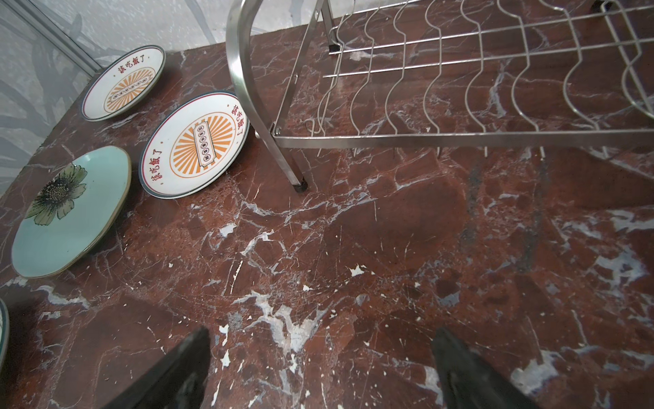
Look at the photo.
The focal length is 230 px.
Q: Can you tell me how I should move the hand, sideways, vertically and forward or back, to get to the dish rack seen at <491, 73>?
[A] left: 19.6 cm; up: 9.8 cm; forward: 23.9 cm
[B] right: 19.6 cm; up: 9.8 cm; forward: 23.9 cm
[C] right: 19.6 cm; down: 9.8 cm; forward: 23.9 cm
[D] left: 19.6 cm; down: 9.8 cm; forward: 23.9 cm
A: [B]
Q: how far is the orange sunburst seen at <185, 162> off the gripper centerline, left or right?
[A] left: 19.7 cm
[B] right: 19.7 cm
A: [A]
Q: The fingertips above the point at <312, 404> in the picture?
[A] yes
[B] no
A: [A]
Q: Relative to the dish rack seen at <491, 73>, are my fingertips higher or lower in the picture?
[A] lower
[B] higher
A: [A]
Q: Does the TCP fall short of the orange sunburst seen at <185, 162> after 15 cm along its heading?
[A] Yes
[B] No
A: [A]
